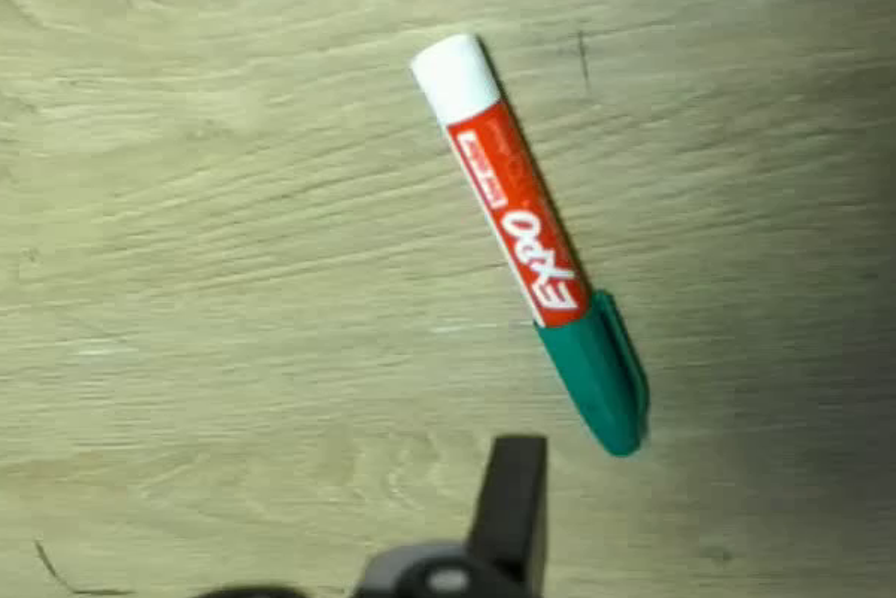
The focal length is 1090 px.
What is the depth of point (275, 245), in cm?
32.8
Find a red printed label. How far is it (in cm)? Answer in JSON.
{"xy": [522, 216], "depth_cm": 30.4}
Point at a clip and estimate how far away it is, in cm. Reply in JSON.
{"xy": [626, 355], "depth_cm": 33.1}
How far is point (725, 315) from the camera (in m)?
0.321
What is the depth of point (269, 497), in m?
0.381
